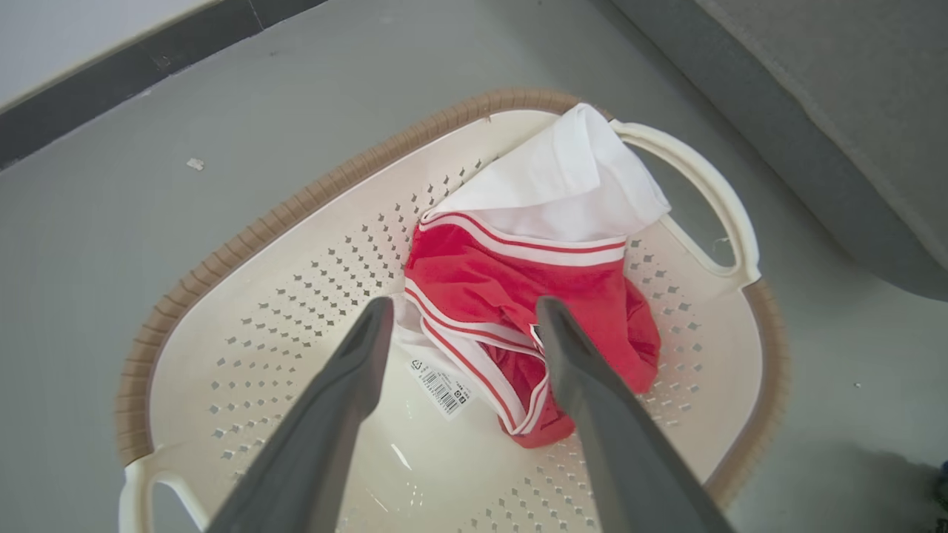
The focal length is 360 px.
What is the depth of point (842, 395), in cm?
34.0
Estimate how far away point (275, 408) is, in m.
0.238
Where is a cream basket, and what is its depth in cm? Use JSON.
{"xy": [241, 332], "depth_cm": 19.9}
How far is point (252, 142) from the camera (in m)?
0.334
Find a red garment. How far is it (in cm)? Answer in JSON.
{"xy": [482, 272], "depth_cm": 24.3}
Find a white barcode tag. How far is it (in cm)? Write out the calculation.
Pixel: (449, 394)
Endpoints: (413, 360), (461, 408)
Span in the image = √((461 - 413)² + (408 - 360)²) = 68 px
Physical span ≈ 5.3 cm
Depth = focal length · physical span / span in the image = 360 · 5.3 / 68 = 28.1 cm
